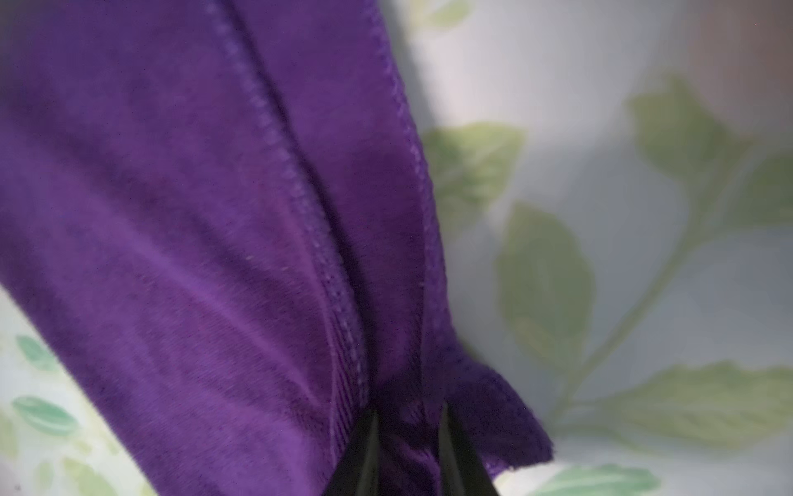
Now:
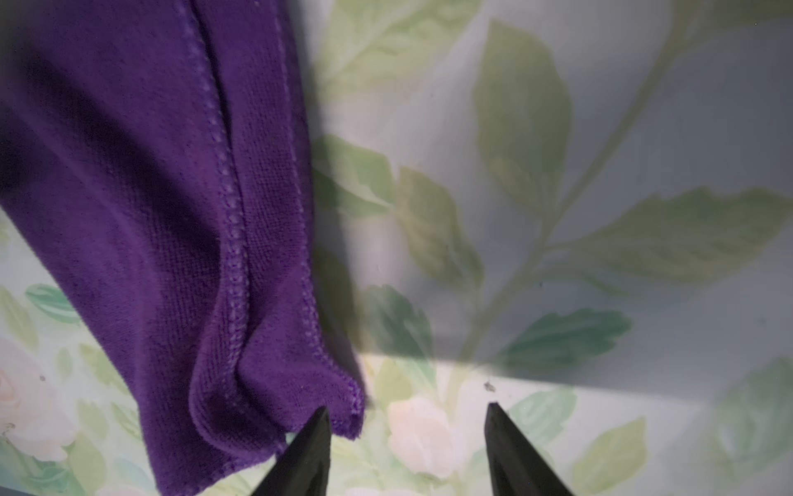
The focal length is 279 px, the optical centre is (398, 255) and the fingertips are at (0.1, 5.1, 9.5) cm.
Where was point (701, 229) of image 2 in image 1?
[728, 398]
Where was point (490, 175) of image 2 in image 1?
[514, 334]
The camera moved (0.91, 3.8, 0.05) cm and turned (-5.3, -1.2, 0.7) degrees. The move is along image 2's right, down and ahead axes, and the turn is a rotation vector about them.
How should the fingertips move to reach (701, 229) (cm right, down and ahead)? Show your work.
Same point in image 1: (728, 398)
Lens distortion: small
Without the rotation = (728, 398) rotated by (5.3, 1.2, -0.7) degrees = (730, 366)
Parallax in y = 366 - 229 = 137 px
Pixels from centre = 366 - 255 = 111 px
Depth = (focal length · move down - pixels from centre · move ahead) / parallax = (279 · 3.8 - 111 · 0.05) / 137 = (1060.2 - 5.55) / 137 = 1054.65 / 137 = 7.7 cm
Right of the camera = (x - centre x) · depth / focal length = (701 - 398) · 7.7 / 279 = 8.4 cm
Down from the camera = (y - centre y) · depth / focal length = (229 - 255) · 7.7 / 279 = -0.7 cm
Offset = (right, down, depth) - fingertips = (8.4, -0.7, 7.7) - (0.1, 5.1, 9.5) = (8.3, -5.8, -1.8) cm
Would closing now pinch that exact spot? no
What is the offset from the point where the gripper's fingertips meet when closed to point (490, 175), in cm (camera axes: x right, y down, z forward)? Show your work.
Same point in image 1: (514, 334)
Lens distortion: small
Without the rotation = (514, 334) rotated by (5.3, 1.2, -0.7) degrees = (519, 306)
Parallax in y = 306 - 175 = 131 px
Pixels from centre = 306 - 255 = 51 px
Depth = (focal length · move down - pixels from centre · move ahead) / parallax = (279 · 3.8 - 51 · 0.05) / 131 = (1060.2 - 2.55) / 131 = 1057.65 / 131 = 8.1 cm
Right of the camera = (x - centre x) · depth / focal length = (490 - 398) · 8.1 / 279 = 2.7 cm
Down from the camera = (y - centre y) · depth / focal length = (175 - 255) · 8.1 / 279 = -2.3 cm
Offset = (right, down, depth) - fingertips = (2.7, -2.3, 8.1) - (0.1, 5.1, 9.5) = (2.6, -7.4, -1.4) cm
Would closing now pinch that exact spot? no
